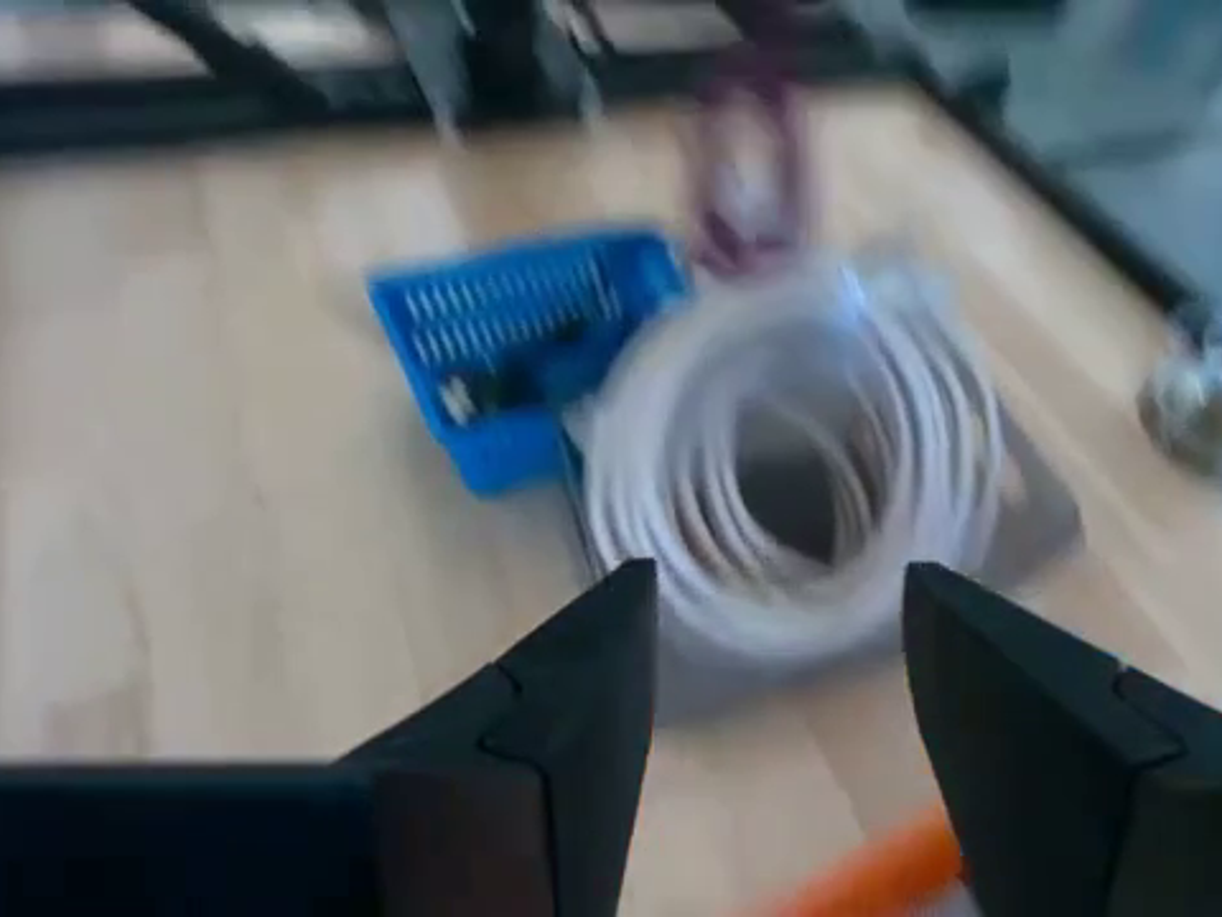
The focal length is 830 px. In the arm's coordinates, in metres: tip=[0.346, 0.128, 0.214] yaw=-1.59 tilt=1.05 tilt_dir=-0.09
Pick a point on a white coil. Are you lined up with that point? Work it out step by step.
White coil: at (793, 472)
Where the gripper would land if lowered straight down: below the image
Offset right in the image ~ 0.057 m
Offset up in the image ~ 0.206 m
Image right, in the arm's axes = (cos(yaw), sin(yaw)) = (cos(-1.59), sin(-1.59)) = (-0.019, -1.000)
Image up, in the arm's axes = (-sin(yaw), cos(yaw)) = (1.000, -0.019)
Move = offset right * image right + offset up * image up = 0.057 * (-0.019, -1.000) + 0.206 * (1.000, -0.019) = (0.205, -0.061) m
Goal = tip + move = (0.346, 0.128) + (0.205, -0.061) = (0.551, 0.067) m
Distance to move = sqrt(0.205**2 + (-0.061)**2) = 0.214 m
Lined up (within 0.02 m)? 0.214 >= 0.02, so no
